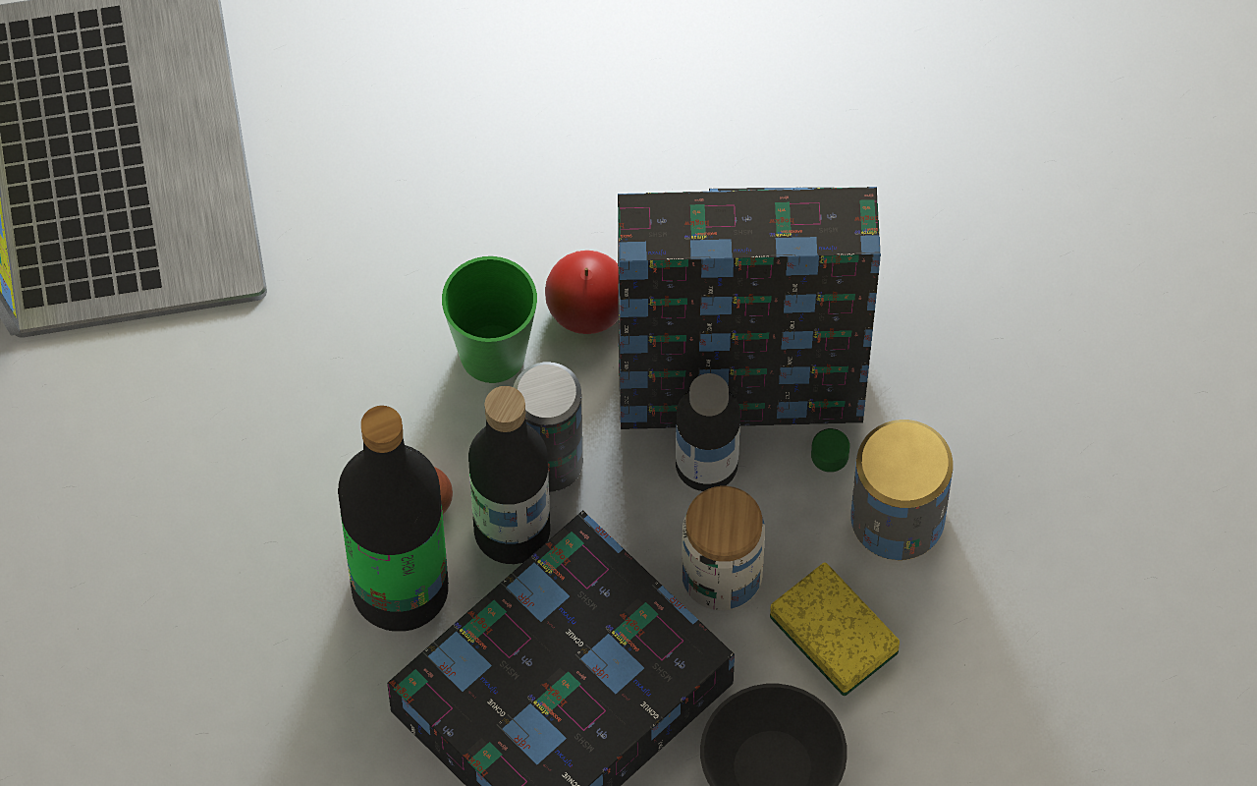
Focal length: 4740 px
1. how far away is the bottle at [509, 481] from the camera in this shot
[metres] Leave out the unit.
3.57
2. I want to know how far point [1058, 17] is from the camera. [metres] Leave out the unit.
3.91
3. distance camera the box at [563, 671]
[metres] Leave out the unit.
3.60
4. What's the depth of the cylinder at [830, 450] in this frame (metres)? Leave out the unit.
3.72
5. Say how far point [364, 613] is from the box at [563, 671]. [metres] Leave out the unit.
0.18
6. Camera distance of point [428, 282] (metres)? Leave out the unit.
3.81
